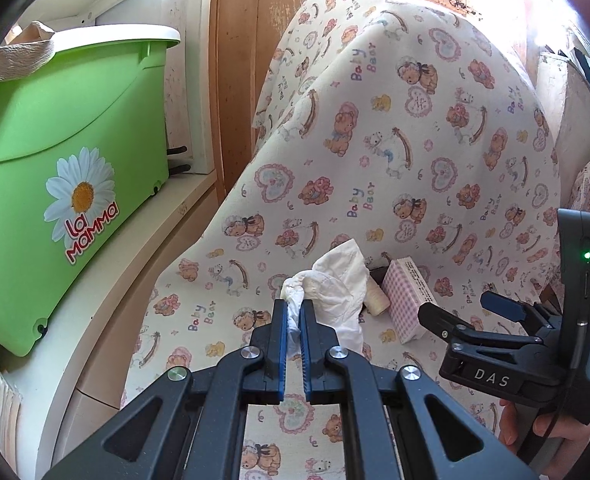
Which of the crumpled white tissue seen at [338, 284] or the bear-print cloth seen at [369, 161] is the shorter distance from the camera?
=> The crumpled white tissue is closer to the camera.
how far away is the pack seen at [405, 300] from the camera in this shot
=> Close to 19 centimeters.
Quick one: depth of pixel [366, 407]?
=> I'd estimate 5 centimeters.
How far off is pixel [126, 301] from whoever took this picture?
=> Maybe 23 centimeters.
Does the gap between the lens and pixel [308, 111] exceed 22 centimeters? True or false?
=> false
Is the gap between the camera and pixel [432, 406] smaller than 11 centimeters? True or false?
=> true
